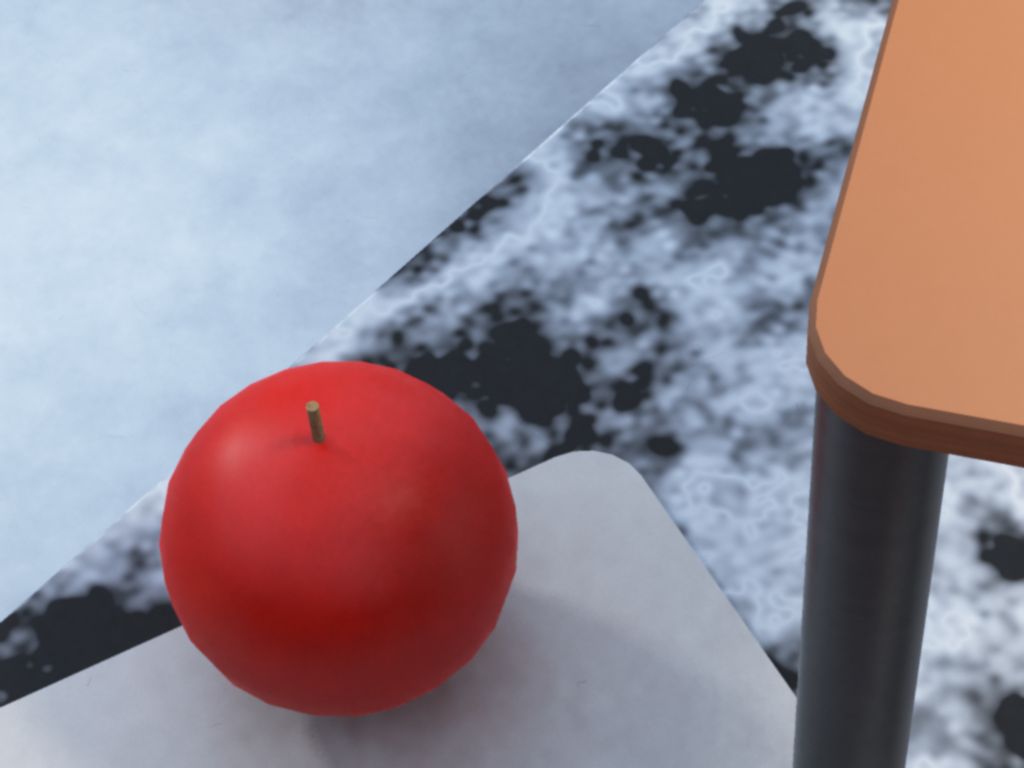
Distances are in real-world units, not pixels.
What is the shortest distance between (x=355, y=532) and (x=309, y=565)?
11mm

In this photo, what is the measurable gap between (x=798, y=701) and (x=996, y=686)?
4.85 inches

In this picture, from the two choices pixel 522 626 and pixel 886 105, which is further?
pixel 522 626

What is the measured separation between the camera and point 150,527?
527 mm

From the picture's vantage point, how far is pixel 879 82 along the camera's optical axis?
1.039 ft

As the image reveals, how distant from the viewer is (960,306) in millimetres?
291

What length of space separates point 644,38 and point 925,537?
58.60 inches

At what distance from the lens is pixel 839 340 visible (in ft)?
0.947

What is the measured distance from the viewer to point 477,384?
21.53 inches

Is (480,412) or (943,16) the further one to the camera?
(480,412)

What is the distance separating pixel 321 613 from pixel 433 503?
0.099 ft

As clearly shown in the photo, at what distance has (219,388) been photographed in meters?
1.599

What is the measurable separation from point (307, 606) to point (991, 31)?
18.5cm

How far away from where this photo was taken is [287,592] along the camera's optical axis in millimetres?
443

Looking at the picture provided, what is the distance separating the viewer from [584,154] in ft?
1.941

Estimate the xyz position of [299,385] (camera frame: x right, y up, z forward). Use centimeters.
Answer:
(-4.2, 0.0, 46.3)

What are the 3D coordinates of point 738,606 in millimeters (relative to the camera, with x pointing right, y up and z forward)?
(49, -48, 503)

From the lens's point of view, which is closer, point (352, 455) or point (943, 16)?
point (943, 16)

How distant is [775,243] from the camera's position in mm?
569

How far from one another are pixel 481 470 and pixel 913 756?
10.8cm

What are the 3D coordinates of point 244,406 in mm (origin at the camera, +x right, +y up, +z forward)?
(-53, -4, 464)

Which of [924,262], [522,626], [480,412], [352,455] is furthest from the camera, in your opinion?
[480,412]

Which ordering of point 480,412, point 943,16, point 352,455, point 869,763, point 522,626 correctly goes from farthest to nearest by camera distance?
point 480,412 → point 522,626 → point 352,455 → point 869,763 → point 943,16
